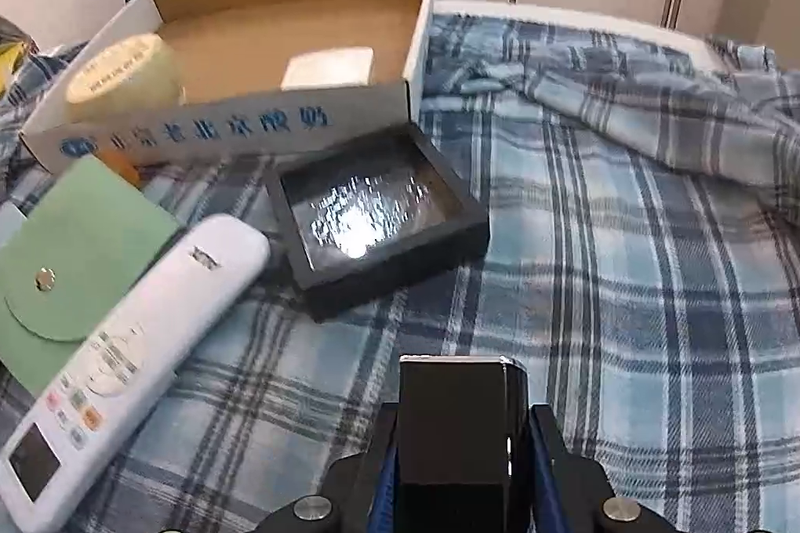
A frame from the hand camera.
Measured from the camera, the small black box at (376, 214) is 0.189 m away.
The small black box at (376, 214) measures 0.067 m across.
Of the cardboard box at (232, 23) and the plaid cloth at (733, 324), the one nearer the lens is the plaid cloth.
